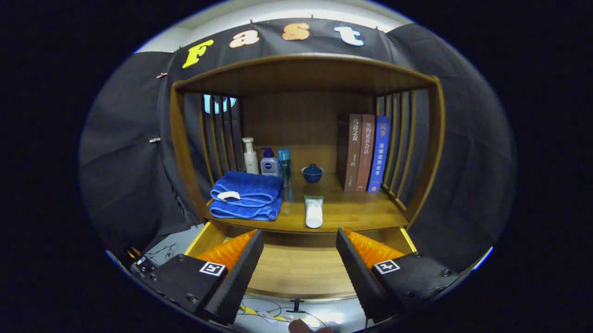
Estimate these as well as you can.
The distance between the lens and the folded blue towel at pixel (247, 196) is 345 millimeters.
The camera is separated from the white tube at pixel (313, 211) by 326 millimeters.
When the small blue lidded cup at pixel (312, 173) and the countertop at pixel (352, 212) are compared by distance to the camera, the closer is the countertop.
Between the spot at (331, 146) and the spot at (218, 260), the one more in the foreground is the spot at (218, 260).
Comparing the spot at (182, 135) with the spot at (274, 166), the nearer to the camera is the spot at (182, 135).
